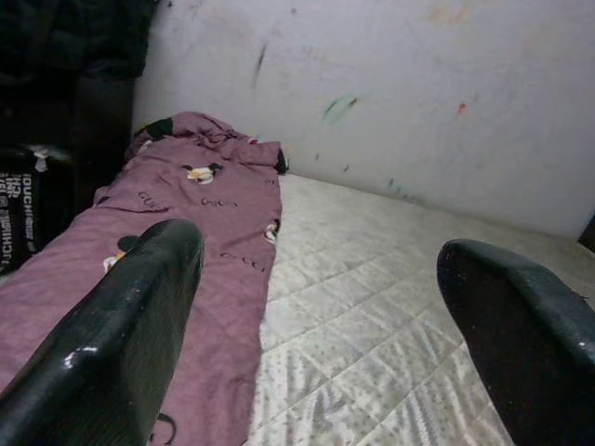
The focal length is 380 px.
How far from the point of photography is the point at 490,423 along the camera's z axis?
1.906ft

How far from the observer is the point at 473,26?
3.958 ft

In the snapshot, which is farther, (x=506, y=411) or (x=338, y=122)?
(x=338, y=122)

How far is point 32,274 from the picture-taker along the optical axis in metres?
0.599

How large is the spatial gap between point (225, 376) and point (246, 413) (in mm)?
52

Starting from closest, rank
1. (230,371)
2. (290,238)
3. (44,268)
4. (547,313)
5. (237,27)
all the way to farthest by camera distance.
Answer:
(547,313) → (230,371) → (44,268) → (290,238) → (237,27)

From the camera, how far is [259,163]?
1216 millimetres

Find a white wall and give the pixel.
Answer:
(390, 83)

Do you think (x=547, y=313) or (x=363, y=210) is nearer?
(x=547, y=313)

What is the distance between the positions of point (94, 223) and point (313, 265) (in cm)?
46.6

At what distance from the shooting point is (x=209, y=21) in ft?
3.837

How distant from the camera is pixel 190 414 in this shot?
0.443 metres

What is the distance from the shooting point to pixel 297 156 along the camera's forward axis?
53.63 inches

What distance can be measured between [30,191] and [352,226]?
0.892m

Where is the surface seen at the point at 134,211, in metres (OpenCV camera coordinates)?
(-0.366, -0.024, 0.831)

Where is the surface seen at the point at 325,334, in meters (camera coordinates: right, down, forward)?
(0.044, 0.199, 0.667)

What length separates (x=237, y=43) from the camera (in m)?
1.199

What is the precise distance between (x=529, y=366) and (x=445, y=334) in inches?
29.75
